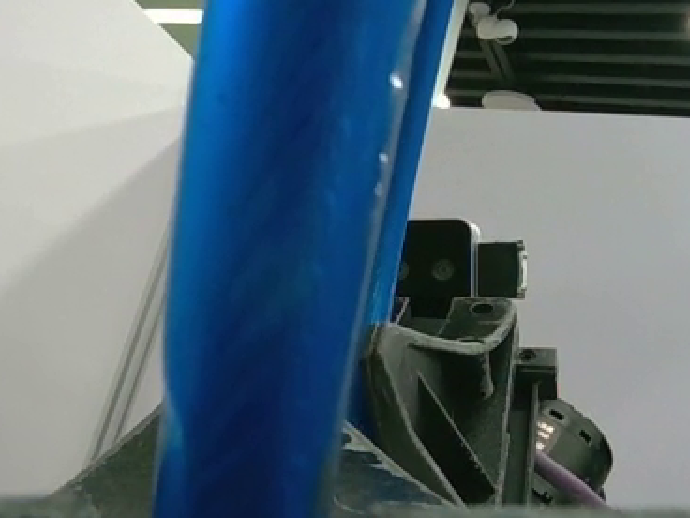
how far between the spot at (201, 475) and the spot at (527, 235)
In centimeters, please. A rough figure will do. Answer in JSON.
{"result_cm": 98}

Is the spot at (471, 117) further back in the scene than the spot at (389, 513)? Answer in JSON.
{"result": true}

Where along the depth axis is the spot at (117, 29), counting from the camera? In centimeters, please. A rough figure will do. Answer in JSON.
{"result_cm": 104}

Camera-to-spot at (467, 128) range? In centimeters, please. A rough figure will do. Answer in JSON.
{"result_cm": 109}

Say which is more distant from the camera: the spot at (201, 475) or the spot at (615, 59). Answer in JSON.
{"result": "spot at (615, 59)"}

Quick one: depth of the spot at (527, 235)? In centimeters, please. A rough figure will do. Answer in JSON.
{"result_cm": 101}

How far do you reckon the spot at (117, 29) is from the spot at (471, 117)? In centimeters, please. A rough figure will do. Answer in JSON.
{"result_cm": 48}

